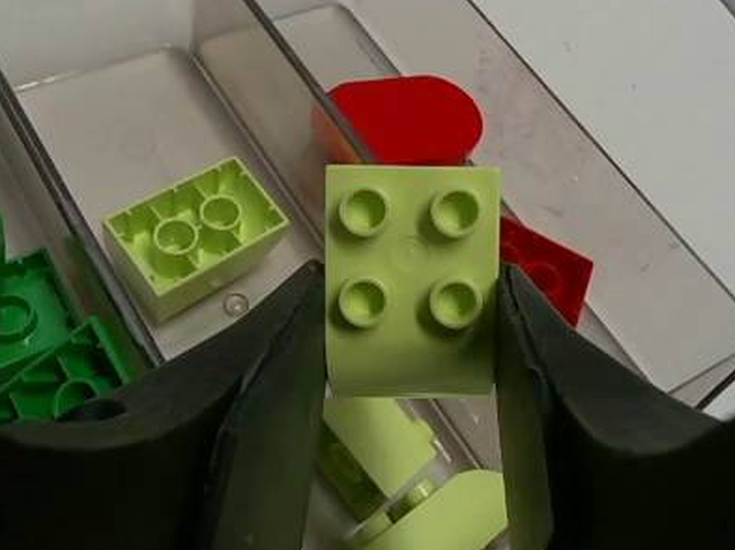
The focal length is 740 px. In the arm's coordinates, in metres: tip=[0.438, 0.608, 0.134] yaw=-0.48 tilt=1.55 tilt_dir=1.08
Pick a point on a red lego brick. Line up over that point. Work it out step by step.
Red lego brick: pixel (562, 272)
Spot straight below the gripper: (412, 281)
Gap right in the picture ≈ 0.076 m
Gap up in the picture ≈ 0.062 m
Picture right, in the arm's axes = (cos(yaw), sin(yaw)) = (cos(-0.48), sin(-0.48)) = (0.887, -0.462)
Picture up, in the arm's axes = (-sin(yaw), cos(yaw)) = (0.462, 0.887)
Move = gap right · picture right + gap up · picture up = 0.076 · (0.887, -0.462) + 0.062 · (0.462, 0.887) = (0.096, 0.020) m
Goal = tip + move = (0.438, 0.608) + (0.096, 0.020) = (0.534, 0.628) m
Distance to move = √(0.096² + 0.020²) = 0.098 m
Lined up before moving (within 0.02 m)? 0.098 ≥ 0.02, so no
